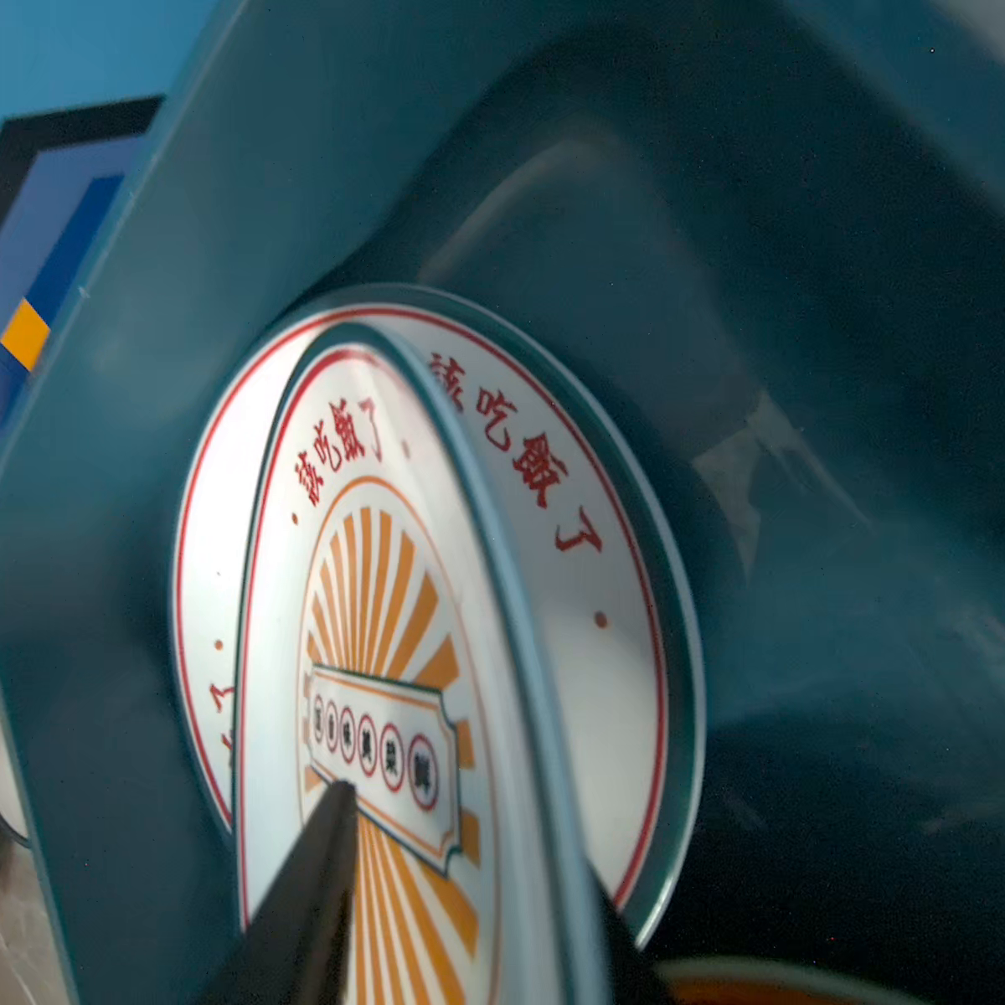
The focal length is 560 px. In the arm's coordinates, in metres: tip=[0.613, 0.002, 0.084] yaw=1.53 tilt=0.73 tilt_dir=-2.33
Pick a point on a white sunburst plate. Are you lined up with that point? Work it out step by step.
White sunburst plate: at (595, 546)
Where the gripper would land if it went straight down: (439, 812)
Gap right in the picture: about 0.013 m
Gap up in the picture: about 0.041 m
Picture right, in the arm's axes = (cos(yaw), sin(yaw)) = (cos(1.53), sin(1.53)) = (0.041, 0.999)
Picture up, in the arm's axes = (-sin(yaw), cos(yaw)) = (-0.999, 0.041)
Move = gap right * picture right + gap up * picture up = 0.013 * (0.041, 0.999) + 0.041 * (-0.999, 0.041) = (-0.040, 0.015) m
New position = tip + move = (0.613, 0.002) + (-0.040, 0.015) = (0.573, 0.017) m
Distance to move = sqrt((-0.040)^2 + 0.015^2) = 0.043 m
Lined up (within 0.02 m)? 0.043 >= 0.02, so no
